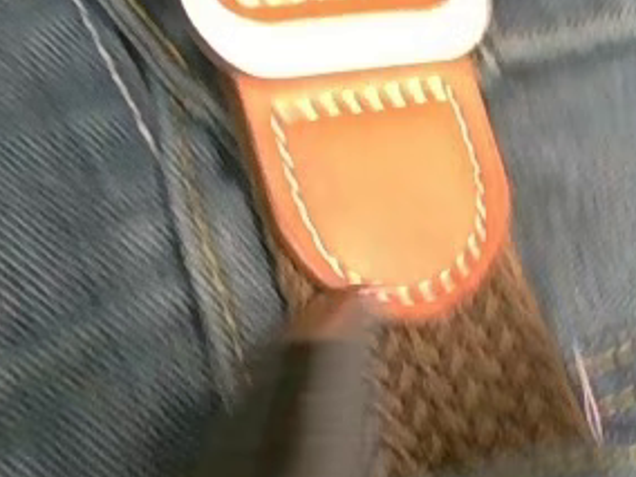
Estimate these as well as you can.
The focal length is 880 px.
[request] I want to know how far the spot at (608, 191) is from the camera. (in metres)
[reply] 0.131 metres from the camera.
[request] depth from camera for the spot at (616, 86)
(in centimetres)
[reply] I'd say 13.7 centimetres.
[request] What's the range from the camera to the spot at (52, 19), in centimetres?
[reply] The camera is 12.1 centimetres from the spot at (52, 19).
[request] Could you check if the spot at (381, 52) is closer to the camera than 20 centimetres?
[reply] yes
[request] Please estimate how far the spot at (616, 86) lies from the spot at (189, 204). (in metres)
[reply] My estimate is 0.071 metres.
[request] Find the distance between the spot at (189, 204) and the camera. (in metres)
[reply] Roughly 0.113 metres from the viewpoint.
